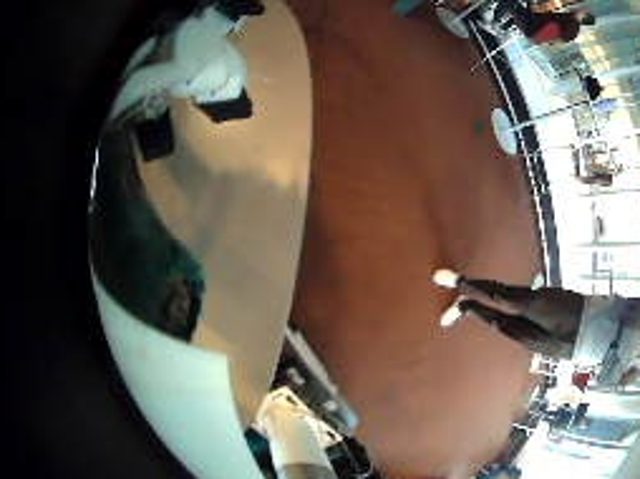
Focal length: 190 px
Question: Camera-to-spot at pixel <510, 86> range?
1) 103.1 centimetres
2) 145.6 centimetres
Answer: 1)

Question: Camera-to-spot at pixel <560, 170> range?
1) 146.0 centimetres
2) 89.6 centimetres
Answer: 2)

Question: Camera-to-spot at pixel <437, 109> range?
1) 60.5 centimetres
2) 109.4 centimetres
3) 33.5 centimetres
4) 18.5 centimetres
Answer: 2)

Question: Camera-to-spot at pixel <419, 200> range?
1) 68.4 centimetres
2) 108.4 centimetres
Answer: 2)

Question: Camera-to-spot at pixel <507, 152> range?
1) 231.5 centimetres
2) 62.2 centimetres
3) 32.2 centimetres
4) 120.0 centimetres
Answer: 4)

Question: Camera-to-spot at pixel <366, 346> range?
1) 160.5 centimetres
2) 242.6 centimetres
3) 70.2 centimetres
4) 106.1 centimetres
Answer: 4)

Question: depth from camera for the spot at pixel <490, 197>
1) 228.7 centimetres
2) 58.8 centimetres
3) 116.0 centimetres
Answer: 3)

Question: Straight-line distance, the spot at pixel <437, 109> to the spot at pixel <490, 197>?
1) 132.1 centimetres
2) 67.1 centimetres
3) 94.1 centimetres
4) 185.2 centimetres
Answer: 3)

